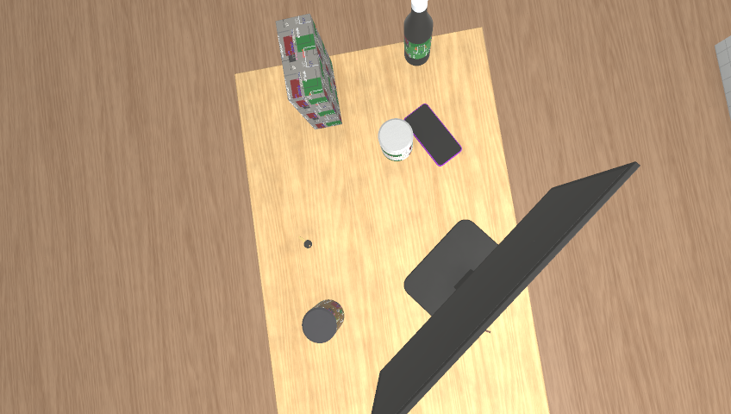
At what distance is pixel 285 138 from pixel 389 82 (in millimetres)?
282

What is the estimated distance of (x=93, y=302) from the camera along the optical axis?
182.9 cm

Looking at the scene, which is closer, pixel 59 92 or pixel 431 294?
pixel 431 294

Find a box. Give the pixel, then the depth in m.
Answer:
(308, 72), 0.779 m

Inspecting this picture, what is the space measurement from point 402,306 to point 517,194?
36.48 inches

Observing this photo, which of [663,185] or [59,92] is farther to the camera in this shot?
[59,92]

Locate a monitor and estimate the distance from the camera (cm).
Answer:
(484, 283), 68.5 cm

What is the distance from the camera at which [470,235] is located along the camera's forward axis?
0.944 metres

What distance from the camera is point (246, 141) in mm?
1022

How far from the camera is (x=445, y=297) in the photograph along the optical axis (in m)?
0.941

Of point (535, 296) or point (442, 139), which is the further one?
point (535, 296)

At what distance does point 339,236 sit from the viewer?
0.985 metres

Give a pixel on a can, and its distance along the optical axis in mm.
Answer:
[322,321], 866 mm

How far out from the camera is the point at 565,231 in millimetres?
540

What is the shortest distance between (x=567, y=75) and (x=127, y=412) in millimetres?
2305

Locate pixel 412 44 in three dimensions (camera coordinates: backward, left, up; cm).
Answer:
(-88.2, -9.9, 34.2)

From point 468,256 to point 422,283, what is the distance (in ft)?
0.390

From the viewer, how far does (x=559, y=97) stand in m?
1.679

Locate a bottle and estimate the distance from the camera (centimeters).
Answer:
(417,34), 84.1 centimeters

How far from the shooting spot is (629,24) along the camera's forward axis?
1669 mm

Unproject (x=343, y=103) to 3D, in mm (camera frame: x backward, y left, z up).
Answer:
(-1003, 53, 249)
